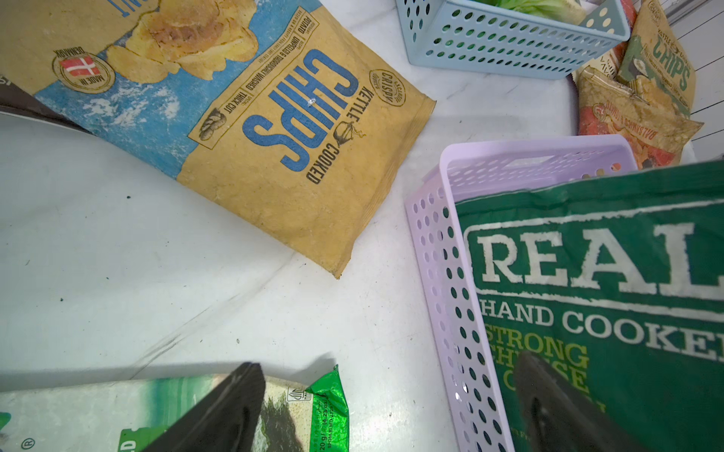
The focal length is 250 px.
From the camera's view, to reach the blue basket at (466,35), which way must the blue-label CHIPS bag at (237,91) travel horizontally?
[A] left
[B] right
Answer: [B] right
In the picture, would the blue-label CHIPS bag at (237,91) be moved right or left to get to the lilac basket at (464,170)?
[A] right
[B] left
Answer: [A] right
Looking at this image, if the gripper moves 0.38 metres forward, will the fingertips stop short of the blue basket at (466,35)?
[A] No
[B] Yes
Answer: [A] No
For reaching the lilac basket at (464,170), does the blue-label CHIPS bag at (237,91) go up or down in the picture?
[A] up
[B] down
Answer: [B] down
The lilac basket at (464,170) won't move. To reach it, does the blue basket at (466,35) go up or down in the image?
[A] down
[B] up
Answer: [A] down
